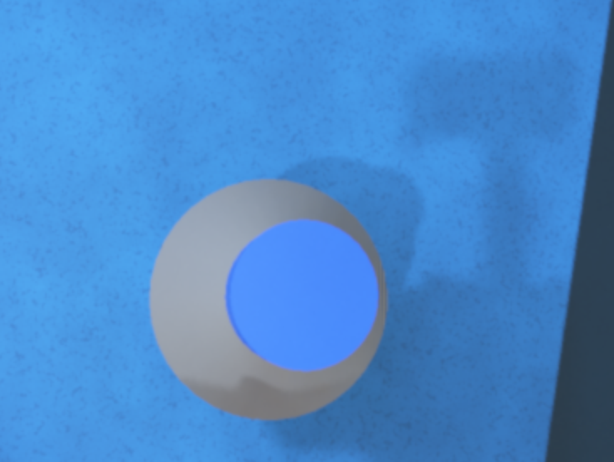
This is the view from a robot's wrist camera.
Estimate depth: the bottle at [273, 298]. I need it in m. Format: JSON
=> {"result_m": 0.156}
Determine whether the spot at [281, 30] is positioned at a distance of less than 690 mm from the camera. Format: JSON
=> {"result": true}
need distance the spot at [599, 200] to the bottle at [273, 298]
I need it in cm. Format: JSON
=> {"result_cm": 122.6}
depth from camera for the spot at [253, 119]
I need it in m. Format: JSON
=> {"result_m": 0.330}
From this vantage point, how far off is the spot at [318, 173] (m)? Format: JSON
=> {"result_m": 0.333}
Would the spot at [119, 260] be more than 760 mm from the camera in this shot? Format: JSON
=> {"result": false}
